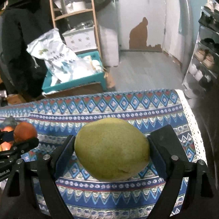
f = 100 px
Query: Please estimate how far pixel (178, 108) lies from the pear seen at (111, 149).
Result: 311 mm
Query: Find the depth of pixel (186, 113).
Result: 270 mm
Query: Which has the lower depth value, the pear seen at (111, 149) or pixel (196, 107)?
Result: The pear seen at (111, 149)
Query: Checking: how far is pixel (68, 65) from my camera right now?
Result: 527 mm
Query: At what distance from the camera does pixel (178, 108) appear?
Result: 291 mm
Query: nearer the camera? pixel (139, 71) or pixel (93, 97)
Result: Pixel (93, 97)
Query: Pixel (175, 127) is how far from the camera?
Result: 263 mm
